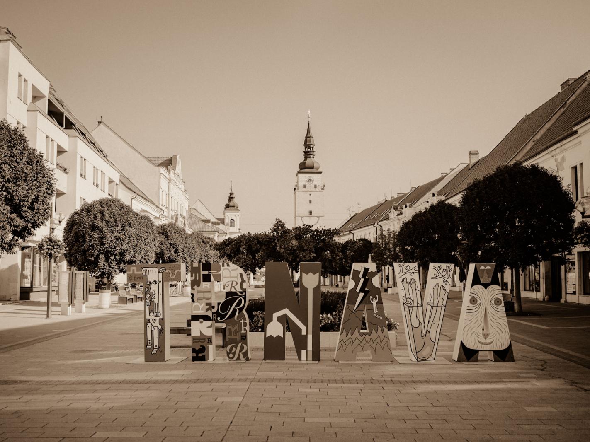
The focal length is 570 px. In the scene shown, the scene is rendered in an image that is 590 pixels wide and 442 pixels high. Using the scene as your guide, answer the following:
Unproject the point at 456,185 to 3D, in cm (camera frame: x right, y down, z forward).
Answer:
(1648, -359, 5851)

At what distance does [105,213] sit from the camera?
98.6 feet

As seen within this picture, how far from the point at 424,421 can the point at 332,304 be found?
915cm

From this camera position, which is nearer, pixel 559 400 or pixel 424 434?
pixel 424 434

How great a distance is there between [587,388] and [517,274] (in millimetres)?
13783

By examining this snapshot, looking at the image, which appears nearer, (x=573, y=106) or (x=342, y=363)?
(x=342, y=363)

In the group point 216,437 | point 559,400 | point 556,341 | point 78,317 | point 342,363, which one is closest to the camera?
point 216,437

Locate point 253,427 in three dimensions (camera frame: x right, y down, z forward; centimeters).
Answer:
(-50, 247, 682)

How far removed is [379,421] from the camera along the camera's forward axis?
23.4 feet

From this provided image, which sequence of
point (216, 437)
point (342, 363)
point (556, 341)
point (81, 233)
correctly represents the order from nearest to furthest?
point (216, 437), point (342, 363), point (556, 341), point (81, 233)

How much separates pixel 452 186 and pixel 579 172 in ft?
106

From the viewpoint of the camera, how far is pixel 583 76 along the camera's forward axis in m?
37.6

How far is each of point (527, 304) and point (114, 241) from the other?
22320 millimetres

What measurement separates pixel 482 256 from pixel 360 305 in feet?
45.0

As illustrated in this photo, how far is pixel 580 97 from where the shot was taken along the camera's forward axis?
33.5m

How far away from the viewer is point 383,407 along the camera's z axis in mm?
7925

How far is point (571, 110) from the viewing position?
33721mm

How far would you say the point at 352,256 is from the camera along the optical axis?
21947 millimetres

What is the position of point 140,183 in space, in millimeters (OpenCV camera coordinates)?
(-18167, -4381, 66760)

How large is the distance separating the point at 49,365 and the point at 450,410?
26.0 feet

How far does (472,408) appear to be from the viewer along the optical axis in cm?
784

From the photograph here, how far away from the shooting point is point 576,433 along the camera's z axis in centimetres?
662
